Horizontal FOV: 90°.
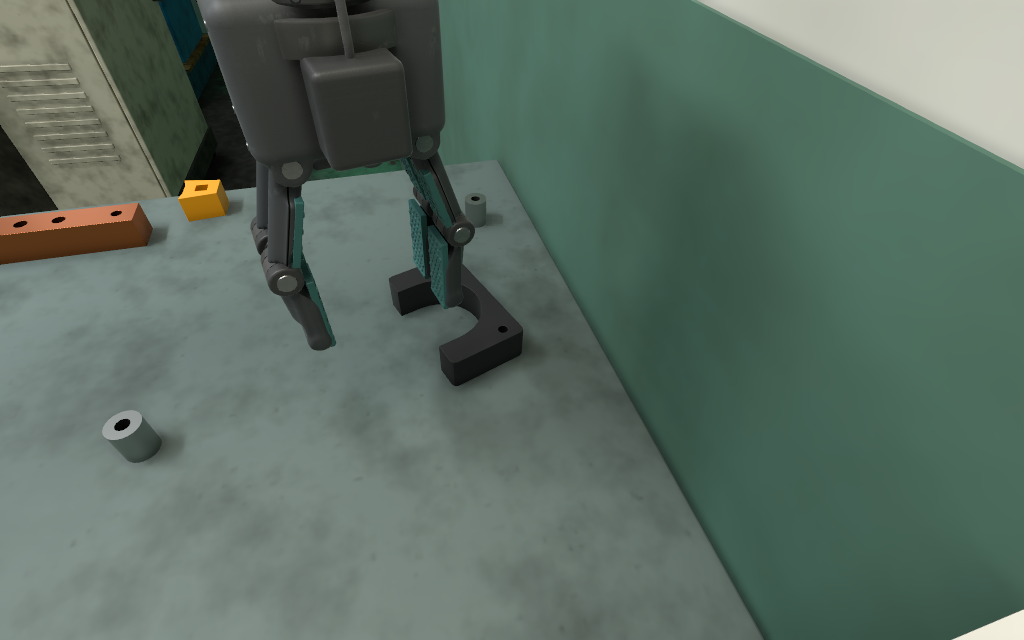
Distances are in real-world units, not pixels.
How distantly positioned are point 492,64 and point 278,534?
52.2 centimetres

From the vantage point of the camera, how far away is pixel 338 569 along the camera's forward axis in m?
0.295

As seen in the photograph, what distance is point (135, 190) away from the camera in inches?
69.11

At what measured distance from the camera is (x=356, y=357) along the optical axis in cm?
40.7

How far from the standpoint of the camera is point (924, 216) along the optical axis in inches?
6.28

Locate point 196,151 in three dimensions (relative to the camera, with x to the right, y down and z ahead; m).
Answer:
(-1.269, -0.678, 2.068)

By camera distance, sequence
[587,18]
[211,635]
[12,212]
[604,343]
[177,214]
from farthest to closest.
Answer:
[12,212] > [177,214] > [604,343] > [587,18] > [211,635]

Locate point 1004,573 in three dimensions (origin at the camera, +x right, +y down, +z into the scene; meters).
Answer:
(0.149, 0.077, 0.156)

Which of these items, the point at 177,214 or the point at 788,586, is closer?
the point at 788,586

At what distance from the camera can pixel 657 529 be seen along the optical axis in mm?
318

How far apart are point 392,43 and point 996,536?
256 mm

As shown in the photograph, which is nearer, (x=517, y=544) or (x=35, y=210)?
(x=517, y=544)

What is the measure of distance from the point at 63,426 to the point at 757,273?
17.67 inches

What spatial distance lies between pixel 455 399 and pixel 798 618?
24.0 cm

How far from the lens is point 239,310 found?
1.442 feet

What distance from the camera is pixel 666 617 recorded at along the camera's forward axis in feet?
0.930

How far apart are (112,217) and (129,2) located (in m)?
1.758

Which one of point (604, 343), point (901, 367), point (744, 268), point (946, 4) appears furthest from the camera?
point (604, 343)

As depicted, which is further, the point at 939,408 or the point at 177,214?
the point at 177,214

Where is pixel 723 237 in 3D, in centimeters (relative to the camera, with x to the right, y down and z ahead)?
(10.4, -4.1, 25.4)

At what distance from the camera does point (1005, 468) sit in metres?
0.150

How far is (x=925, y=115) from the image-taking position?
0.514ft

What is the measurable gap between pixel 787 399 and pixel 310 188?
0.526 metres
